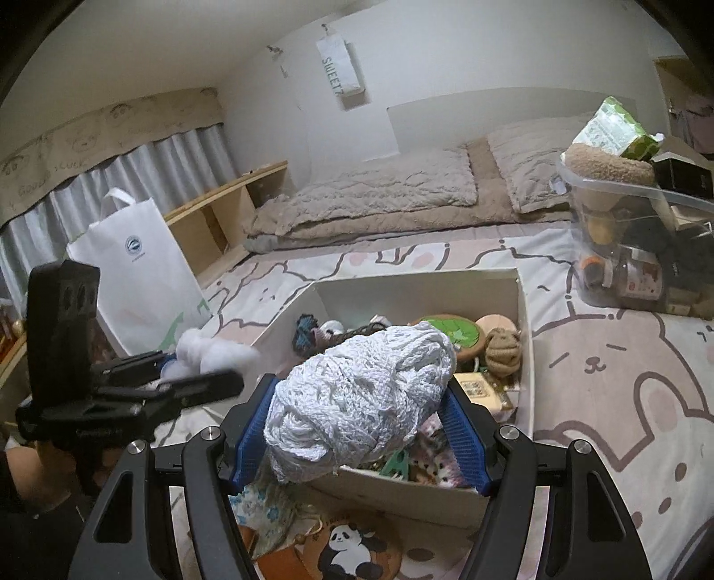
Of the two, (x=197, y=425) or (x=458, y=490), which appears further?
(x=197, y=425)

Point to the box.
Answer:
(525, 339)

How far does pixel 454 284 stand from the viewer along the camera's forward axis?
0.335 metres

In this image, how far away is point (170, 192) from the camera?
3.112ft

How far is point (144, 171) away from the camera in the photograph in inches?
31.51

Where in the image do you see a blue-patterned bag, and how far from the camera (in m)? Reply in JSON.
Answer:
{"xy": [263, 513], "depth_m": 0.225}

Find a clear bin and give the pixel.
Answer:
(643, 250)

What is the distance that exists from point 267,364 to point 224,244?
3.494ft

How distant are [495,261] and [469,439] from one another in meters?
0.502

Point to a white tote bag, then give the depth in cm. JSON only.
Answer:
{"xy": [139, 277], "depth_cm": 45.4}

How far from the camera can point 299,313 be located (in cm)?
40.3

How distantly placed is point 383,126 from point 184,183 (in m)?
0.939

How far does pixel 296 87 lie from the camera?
948 millimetres

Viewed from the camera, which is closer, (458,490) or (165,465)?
(165,465)

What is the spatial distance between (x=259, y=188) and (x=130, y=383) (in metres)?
1.406

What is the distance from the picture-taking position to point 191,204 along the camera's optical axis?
2.511ft

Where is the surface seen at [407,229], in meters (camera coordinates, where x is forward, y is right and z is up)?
(0.763, 0.136, 0.223)

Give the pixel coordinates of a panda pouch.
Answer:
(353, 549)

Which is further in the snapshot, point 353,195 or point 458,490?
point 353,195

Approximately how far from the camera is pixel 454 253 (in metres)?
0.567

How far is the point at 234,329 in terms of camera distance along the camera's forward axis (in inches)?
23.51

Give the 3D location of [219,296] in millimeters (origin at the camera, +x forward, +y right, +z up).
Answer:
(770, -431, 31)
